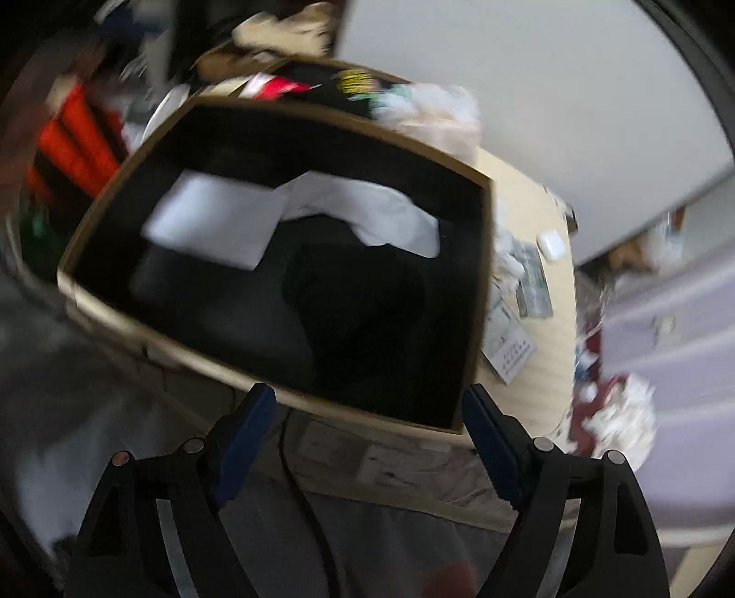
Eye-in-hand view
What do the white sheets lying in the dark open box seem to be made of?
They look like they are made of paper or thin cloth.

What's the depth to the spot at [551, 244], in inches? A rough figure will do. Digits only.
13

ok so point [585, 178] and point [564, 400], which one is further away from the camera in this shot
point [585, 178]

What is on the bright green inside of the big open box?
The inside is black, not green.

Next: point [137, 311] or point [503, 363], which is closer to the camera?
point [137, 311]

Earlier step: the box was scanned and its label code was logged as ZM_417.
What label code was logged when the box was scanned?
The label code logged for the box was ZM_417.

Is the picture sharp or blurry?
The picture is rather blurry, especially toward the edges.

